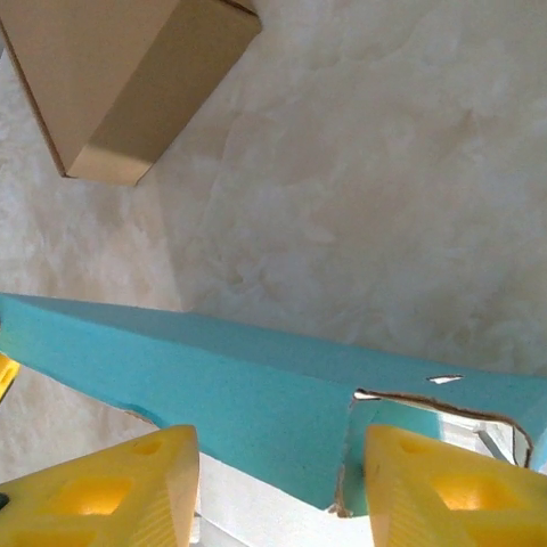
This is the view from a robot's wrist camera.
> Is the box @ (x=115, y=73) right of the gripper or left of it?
left
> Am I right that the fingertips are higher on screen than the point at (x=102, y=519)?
yes
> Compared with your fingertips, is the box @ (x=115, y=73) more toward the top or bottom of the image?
top
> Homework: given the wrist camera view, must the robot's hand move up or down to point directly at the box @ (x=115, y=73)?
up
